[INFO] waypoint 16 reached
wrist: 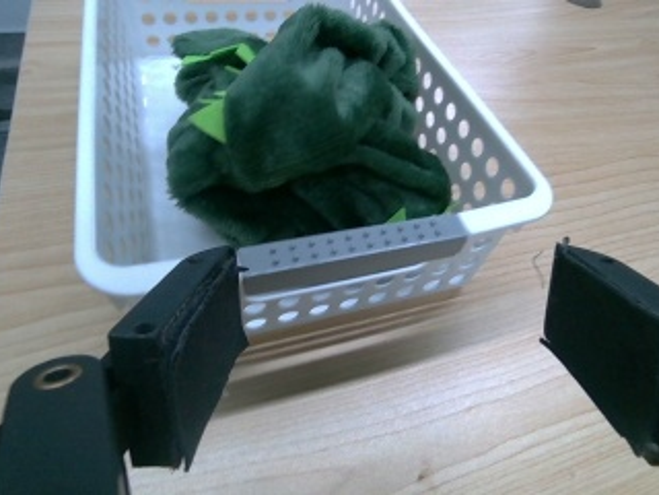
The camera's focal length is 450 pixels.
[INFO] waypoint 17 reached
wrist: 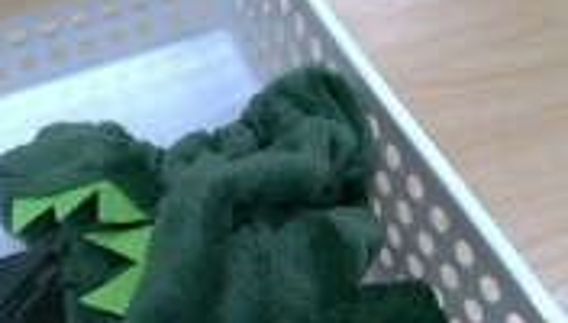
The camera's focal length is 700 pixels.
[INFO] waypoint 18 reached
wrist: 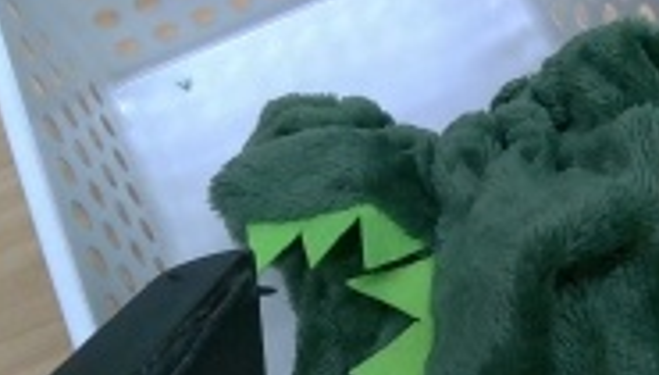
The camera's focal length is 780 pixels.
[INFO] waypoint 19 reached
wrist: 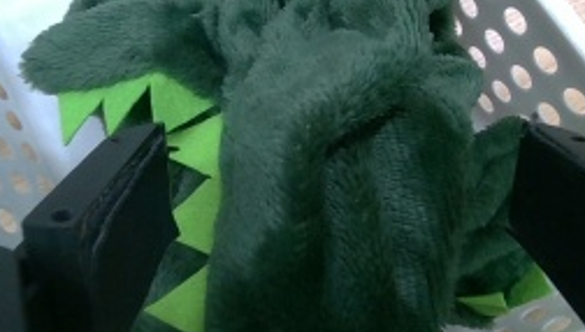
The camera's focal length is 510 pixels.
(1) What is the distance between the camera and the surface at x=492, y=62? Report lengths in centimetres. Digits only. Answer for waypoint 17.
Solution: 36
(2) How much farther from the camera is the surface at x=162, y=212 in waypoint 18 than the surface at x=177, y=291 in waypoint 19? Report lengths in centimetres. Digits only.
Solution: 16
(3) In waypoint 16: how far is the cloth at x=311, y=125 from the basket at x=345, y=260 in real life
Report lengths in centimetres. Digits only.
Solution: 5
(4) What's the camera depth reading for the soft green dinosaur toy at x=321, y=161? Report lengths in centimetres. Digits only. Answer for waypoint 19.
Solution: 9
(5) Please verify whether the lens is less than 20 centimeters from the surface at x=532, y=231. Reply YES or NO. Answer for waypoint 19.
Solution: YES.
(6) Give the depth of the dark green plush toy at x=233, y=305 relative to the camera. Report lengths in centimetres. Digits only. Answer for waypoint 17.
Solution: 16
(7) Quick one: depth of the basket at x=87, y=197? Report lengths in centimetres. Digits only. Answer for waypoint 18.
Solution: 22
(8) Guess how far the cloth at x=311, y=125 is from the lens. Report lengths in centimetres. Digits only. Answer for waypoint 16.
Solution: 16
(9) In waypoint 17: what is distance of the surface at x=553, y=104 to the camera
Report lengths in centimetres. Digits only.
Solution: 35
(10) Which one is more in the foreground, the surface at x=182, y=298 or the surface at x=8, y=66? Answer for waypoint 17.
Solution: surface at x=182, y=298
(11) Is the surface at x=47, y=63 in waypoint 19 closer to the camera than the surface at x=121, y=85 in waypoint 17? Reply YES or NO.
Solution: YES.
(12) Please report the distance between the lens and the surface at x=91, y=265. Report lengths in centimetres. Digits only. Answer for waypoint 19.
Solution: 7
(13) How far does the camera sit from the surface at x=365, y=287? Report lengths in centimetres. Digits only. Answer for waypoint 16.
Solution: 19
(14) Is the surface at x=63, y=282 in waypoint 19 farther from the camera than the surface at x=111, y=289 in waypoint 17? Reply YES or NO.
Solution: NO.
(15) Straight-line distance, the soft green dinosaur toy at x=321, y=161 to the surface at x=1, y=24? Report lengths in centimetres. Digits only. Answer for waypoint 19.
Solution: 18
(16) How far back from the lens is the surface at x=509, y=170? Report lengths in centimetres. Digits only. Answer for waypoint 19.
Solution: 14
